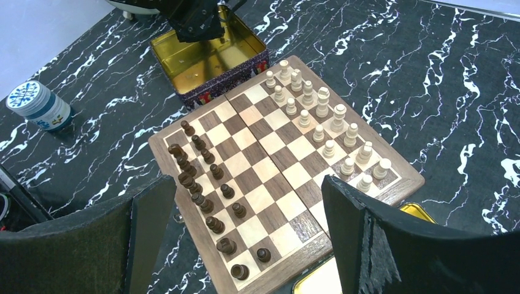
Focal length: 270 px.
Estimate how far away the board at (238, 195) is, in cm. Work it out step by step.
Real size ~ 14.2 cm
Opposite edges: (189, 229), (278, 169)
Size in pixels = sqrt((278 - 189)**2 + (229 - 169)**2) = 107 px
Depth = focal length * real size / size in pixels = 270 * 14.2 / 107 = 35.8 cm
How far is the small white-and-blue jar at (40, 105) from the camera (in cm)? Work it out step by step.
Real size ~ 6.2 cm
Opposite edges: (31, 121), (50, 91)
Size in pixels = sqrt((50 - 31)**2 + (121 - 91)**2) = 36 px
Depth = focal length * real size / size in pixels = 270 * 6.2 / 36 = 46.5 cm
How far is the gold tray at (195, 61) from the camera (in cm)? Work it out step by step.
Real size ~ 17.8 cm
Opposite edges: (164, 69), (246, 25)
Size in pixels = sqrt((246 - 164)**2 + (69 - 25)**2) = 93 px
Depth = focal length * real size / size in pixels = 270 * 17.8 / 93 = 51.7 cm
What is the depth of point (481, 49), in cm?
43.6
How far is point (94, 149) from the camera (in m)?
0.463
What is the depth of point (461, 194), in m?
0.336
